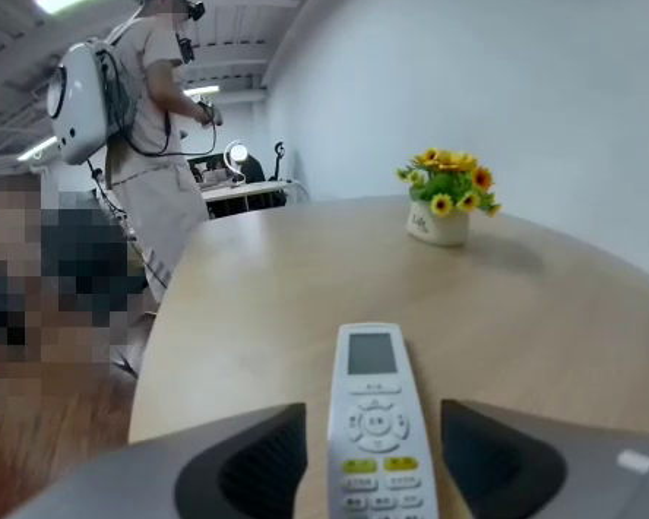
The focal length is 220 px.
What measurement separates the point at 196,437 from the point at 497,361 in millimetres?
209

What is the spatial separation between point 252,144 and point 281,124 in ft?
4.646

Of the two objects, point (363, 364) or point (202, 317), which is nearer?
point (363, 364)

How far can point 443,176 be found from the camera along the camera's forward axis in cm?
32.1

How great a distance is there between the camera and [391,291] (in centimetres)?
25.0

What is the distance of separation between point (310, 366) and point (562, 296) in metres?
0.347

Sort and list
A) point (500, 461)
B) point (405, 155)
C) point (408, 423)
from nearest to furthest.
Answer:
point (500, 461), point (408, 423), point (405, 155)

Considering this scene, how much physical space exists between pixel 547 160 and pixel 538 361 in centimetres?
73.3

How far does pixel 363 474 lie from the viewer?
83 mm

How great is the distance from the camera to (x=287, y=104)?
267.2cm

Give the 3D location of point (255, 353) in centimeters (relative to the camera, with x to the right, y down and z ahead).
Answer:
(-6.3, 8.0, 18.1)

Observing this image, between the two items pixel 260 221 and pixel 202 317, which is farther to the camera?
pixel 260 221

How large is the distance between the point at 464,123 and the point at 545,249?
648 mm

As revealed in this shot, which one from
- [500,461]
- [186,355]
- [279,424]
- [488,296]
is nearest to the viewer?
[500,461]

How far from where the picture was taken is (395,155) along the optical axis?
3.765 feet

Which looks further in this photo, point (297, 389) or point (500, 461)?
point (297, 389)

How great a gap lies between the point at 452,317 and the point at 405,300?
0.182 feet

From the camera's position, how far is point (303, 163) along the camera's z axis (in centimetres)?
257.3

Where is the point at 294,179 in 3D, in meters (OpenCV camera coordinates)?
(-0.423, -1.109, 3.038)

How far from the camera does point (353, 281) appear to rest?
27.9 centimetres

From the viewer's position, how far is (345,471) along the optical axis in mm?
86

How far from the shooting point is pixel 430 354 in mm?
157

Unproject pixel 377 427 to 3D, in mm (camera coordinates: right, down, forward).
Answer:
(28, 96, 101)
